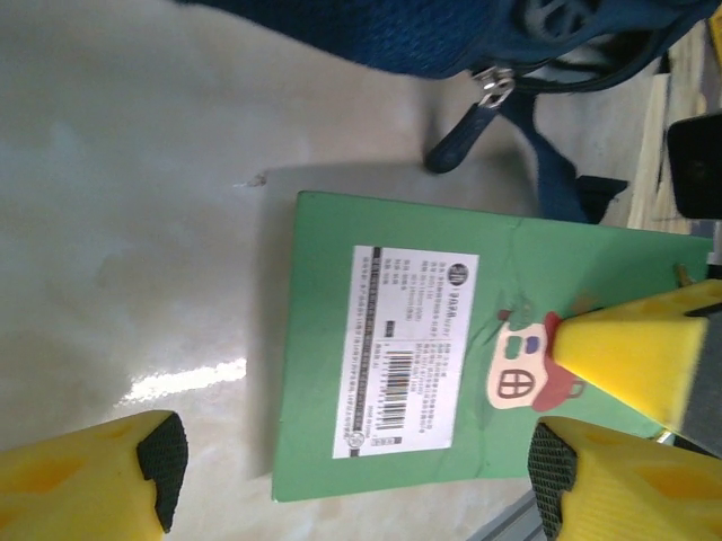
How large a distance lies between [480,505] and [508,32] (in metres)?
0.23

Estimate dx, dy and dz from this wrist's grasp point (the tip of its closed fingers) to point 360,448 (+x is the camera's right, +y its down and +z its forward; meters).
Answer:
(0.001, 0.018, 0.040)

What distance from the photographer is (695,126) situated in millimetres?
172

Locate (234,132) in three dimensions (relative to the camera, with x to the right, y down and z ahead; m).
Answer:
(-0.030, -0.036, 0.111)

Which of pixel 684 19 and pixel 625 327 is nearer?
pixel 625 327

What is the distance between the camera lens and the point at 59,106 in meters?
0.09

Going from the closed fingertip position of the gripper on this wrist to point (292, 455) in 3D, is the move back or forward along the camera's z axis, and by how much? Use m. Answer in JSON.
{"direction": "forward", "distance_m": 0.031}

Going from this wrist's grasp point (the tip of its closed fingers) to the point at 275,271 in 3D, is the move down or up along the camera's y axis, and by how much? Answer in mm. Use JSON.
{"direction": "up", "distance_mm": 35}

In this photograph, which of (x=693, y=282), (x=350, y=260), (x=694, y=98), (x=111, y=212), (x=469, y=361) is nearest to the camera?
(x=111, y=212)

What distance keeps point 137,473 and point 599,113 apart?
28.6cm

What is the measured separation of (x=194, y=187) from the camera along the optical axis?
107mm

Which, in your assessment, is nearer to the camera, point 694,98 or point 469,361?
point 469,361

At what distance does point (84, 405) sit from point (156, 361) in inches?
0.69

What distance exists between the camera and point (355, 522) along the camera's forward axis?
0.555 ft

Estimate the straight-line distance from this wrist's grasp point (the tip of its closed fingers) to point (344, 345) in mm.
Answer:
34

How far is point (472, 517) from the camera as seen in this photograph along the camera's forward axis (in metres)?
0.23

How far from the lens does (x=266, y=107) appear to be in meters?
0.12

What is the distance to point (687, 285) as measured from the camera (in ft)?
0.55

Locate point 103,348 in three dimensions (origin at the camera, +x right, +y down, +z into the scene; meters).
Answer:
(-0.056, 0.017, 0.099)

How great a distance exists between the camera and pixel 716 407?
0.424 feet

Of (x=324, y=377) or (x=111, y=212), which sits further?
(x=324, y=377)

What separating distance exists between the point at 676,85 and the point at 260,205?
1.122 ft

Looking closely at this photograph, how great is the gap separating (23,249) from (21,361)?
23mm

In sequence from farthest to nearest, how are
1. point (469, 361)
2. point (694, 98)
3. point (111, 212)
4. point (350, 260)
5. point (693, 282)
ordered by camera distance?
1. point (694, 98)
2. point (693, 282)
3. point (469, 361)
4. point (350, 260)
5. point (111, 212)

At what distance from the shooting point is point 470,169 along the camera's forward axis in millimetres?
181

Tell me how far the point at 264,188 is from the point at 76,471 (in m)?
0.08

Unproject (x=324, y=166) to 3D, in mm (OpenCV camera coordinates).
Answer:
(-9, -32, 132)
